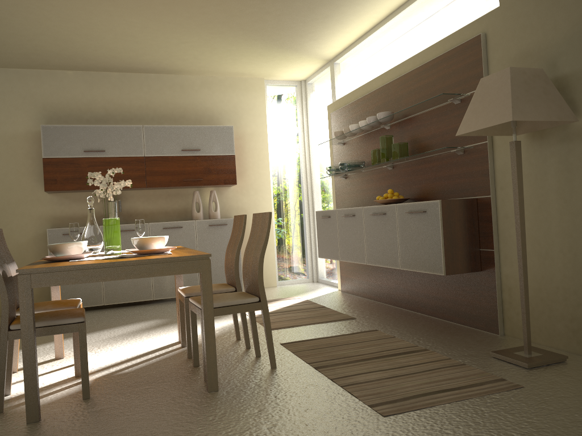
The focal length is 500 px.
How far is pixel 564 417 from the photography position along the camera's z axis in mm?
2260

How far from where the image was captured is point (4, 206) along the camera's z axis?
6.08 metres

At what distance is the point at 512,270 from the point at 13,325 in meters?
3.25

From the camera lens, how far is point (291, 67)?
6773 millimetres

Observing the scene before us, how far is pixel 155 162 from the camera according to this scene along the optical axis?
634 centimetres

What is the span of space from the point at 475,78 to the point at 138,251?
2.76 meters

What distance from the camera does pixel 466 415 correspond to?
92.4 inches

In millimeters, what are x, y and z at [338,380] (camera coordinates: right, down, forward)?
(277, 948, 2946)

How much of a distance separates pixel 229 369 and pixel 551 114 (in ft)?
8.26

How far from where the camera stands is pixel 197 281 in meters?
6.49

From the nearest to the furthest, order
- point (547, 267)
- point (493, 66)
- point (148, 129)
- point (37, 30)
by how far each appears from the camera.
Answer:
point (547, 267) < point (493, 66) < point (37, 30) < point (148, 129)

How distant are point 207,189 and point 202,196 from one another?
0.12 meters

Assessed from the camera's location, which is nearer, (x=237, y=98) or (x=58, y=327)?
(x=58, y=327)

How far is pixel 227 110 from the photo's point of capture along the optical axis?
23.0 ft

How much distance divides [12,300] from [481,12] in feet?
12.8

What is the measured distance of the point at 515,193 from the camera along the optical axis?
10.3ft

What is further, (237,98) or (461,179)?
(237,98)

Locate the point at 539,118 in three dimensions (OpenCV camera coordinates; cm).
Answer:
(143, -57, 289)

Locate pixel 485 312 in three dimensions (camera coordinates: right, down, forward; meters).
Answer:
(1.49, 0.73, 3.88)

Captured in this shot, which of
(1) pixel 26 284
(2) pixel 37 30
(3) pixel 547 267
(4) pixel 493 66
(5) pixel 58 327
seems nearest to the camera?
(1) pixel 26 284

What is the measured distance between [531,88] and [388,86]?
2.17 metres

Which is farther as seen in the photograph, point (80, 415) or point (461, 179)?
point (461, 179)

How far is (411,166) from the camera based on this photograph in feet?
15.5
